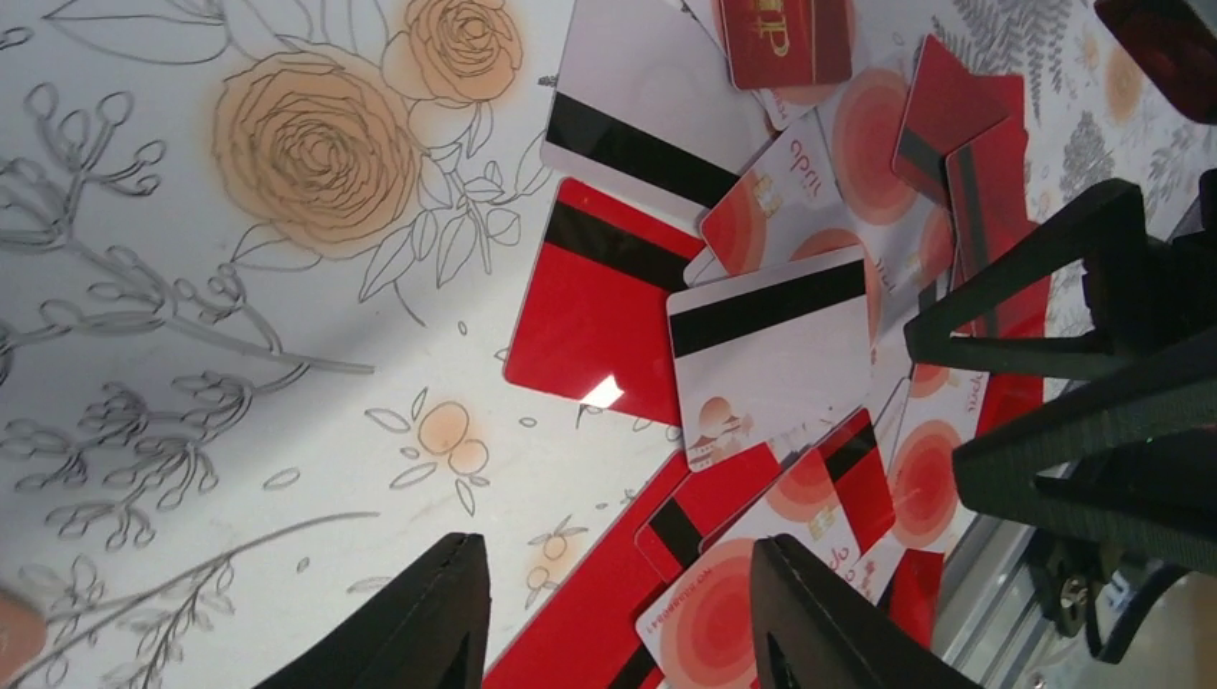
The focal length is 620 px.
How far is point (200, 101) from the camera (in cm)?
11.5
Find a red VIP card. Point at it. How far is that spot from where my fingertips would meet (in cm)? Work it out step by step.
Where the fingertips would meet: at (623, 567), depth ≈ 9.5 cm
Red VIP card: at (614, 257), depth ≈ 16.6 cm
Ahead = object depth - fingertip depth = 16.6 - 9.5 = 7.1 cm
Right of the fingertips ≈ -0.1 cm
Down from the fingertips ≈ -5.7 cm
Straight-line distance = √(ahead² + right² + down²) = √(7.1² + (-0.1)² + (-5.7)²) = 9.1 cm
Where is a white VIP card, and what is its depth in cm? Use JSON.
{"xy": [771, 340], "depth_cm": 19.8}
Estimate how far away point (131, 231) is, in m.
0.111
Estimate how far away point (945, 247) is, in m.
0.246
